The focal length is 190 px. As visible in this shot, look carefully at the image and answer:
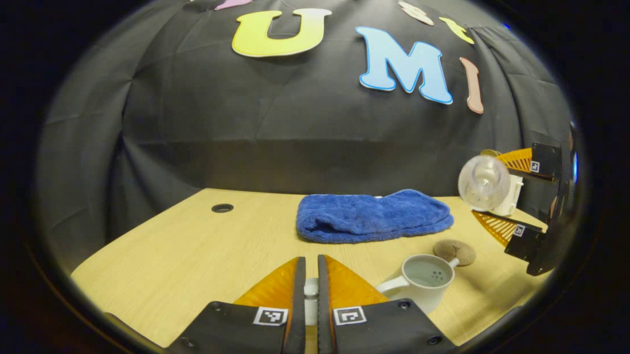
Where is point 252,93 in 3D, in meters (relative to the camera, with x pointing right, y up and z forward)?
(-0.189, 0.293, 0.486)

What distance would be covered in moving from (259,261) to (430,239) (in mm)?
330

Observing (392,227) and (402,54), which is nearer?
(392,227)

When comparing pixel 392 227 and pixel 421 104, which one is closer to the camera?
pixel 392 227

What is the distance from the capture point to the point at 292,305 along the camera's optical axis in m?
0.07

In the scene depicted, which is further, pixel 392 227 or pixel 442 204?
pixel 442 204

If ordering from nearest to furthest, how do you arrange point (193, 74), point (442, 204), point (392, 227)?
point (392, 227), point (442, 204), point (193, 74)

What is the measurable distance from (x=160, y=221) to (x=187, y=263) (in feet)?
0.67

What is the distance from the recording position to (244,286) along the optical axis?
0.605 feet

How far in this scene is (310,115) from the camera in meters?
0.52

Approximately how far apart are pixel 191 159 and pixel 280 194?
1.116 ft

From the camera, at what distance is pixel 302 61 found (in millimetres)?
474

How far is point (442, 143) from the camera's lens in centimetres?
54.3

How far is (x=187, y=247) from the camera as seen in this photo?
0.24 metres

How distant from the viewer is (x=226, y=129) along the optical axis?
1.660 ft

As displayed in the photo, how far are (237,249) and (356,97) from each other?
1.797 feet

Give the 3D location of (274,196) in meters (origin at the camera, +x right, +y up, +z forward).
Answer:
(-0.126, -0.068, 0.555)

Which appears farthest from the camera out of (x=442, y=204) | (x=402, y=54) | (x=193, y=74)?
(x=402, y=54)

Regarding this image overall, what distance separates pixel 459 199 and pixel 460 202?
0.04 meters

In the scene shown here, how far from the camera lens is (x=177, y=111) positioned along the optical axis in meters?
0.46

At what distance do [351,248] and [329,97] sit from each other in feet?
1.53

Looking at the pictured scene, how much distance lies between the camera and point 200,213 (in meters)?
0.39

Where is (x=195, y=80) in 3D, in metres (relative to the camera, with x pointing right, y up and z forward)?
(-0.395, 0.371, 0.436)
